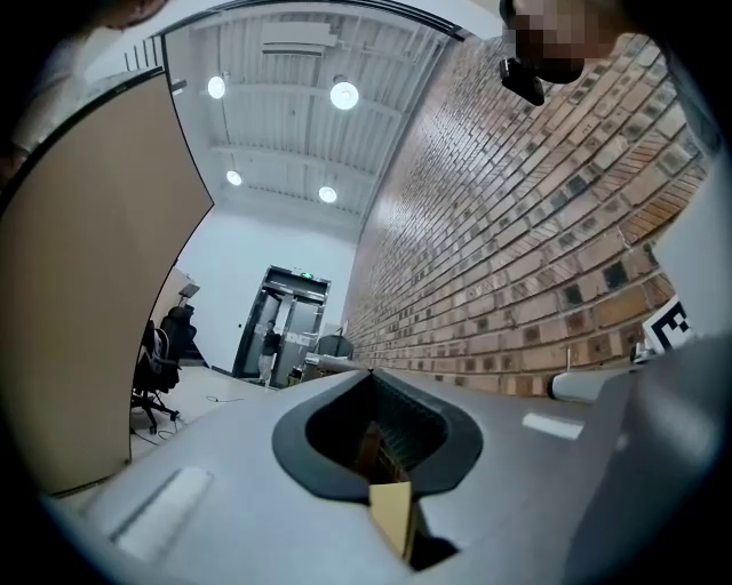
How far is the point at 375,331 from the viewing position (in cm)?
147.9

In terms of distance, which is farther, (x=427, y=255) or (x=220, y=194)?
(x=220, y=194)

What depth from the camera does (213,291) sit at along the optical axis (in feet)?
11.868

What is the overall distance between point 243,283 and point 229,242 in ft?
4.741

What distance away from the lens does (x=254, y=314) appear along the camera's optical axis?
384.3 cm

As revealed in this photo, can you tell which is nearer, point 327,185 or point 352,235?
point 327,185

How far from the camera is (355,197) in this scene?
4.945m

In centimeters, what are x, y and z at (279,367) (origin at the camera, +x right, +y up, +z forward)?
(-206.2, -184.3, 366.5)

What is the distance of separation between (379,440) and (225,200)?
717.3cm

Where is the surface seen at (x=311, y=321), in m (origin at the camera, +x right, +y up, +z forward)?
(-1.411, -0.813, 4.311)

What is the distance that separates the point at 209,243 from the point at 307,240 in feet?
9.711

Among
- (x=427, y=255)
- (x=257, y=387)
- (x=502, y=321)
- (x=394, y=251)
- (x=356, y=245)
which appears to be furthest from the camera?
(x=356, y=245)

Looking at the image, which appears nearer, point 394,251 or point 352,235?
point 394,251

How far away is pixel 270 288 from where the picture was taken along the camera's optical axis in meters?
4.240

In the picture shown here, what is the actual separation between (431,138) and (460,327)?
1683 millimetres

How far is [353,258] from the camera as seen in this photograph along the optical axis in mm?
5198

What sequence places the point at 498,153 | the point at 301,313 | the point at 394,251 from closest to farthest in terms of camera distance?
the point at 498,153 → the point at 394,251 → the point at 301,313

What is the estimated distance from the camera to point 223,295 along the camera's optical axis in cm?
368.7

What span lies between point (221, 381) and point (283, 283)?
2.747 metres

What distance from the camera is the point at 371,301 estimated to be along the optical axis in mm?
1923

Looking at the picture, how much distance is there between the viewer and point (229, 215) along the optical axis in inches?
172.30

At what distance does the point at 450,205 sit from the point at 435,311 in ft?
1.842

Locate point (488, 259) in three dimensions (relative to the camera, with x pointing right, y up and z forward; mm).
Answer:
(414, 103, 507)
